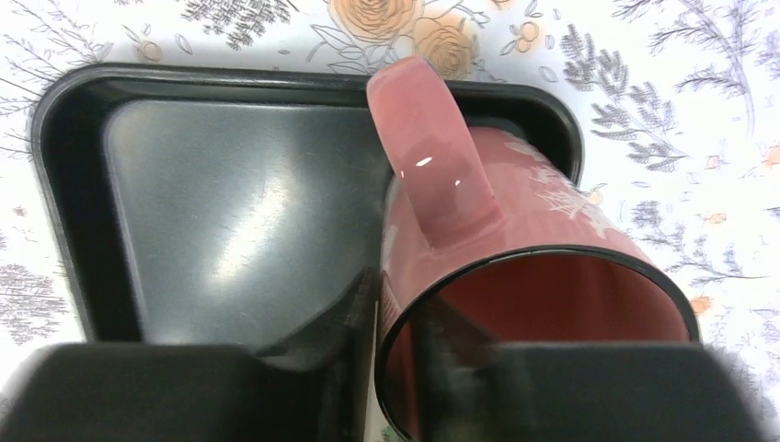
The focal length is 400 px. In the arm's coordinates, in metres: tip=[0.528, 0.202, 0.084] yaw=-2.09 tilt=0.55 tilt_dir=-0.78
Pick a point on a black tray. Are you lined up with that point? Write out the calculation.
Black tray: pixel (179, 151)
Spot straight below the gripper: (373, 215)
Gap right in the image ≈ -0.091 m
Gap up in the image ≈ 0.039 m
Image right, in the arm's axes = (cos(yaw), sin(yaw)) = (cos(-2.09), sin(-2.09)) = (-0.496, -0.868)
Image up, in the arm's axes = (-sin(yaw), cos(yaw)) = (0.868, -0.496)
Move = gap right × image right + gap up × image up = -0.091 × (-0.496, -0.868) + 0.039 × (0.868, -0.496) = (0.079, 0.060) m
Goal = tip + move = (0.528, 0.202) + (0.079, 0.060) = (0.607, 0.262) m
Length of the move = √(0.079² + 0.060²) = 0.099 m
Lined up (within 0.02 m)? 0.099 ≥ 0.02, so no
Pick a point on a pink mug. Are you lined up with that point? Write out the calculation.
Pink mug: pixel (499, 241)
Spot straight below the gripper: (373, 215)
Gap right in the image ≈ 0.019 m
Gap up in the image ≈ 0.033 m, after correcting for the viewing angle (in raw pixels, the point is below the landing spot)
Image right, in the arm's axes = (cos(yaw), sin(yaw)) = (cos(-2.09), sin(-2.09)) = (-0.496, -0.868)
Image up, in the arm's axes = (-sin(yaw), cos(yaw)) = (0.868, -0.496)
Move = gap right × image right + gap up × image up = 0.019 × (-0.496, -0.868) + 0.033 × (0.868, -0.496) = (0.019, -0.033) m
Goal = tip + move = (0.528, 0.202) + (0.019, -0.033) = (0.547, 0.169) m
Length of the move = √(0.019² + (-0.033)²) = 0.038 m
Lined up (within 0.02 m)? 0.038 ≥ 0.02, so no
